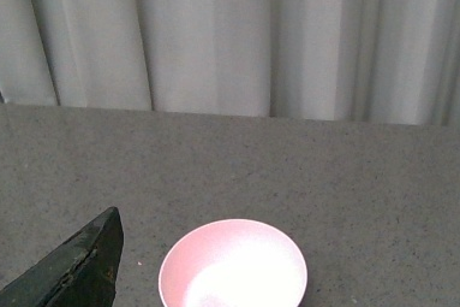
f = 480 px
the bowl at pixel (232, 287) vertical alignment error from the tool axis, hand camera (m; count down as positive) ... 0.285
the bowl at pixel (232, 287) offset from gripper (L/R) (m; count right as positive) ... -0.043
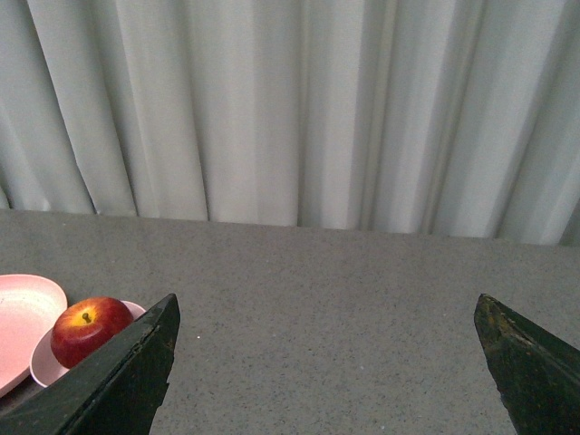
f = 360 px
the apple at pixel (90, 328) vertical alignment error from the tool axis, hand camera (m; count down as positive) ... 0.193
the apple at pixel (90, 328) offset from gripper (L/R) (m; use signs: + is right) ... -0.202
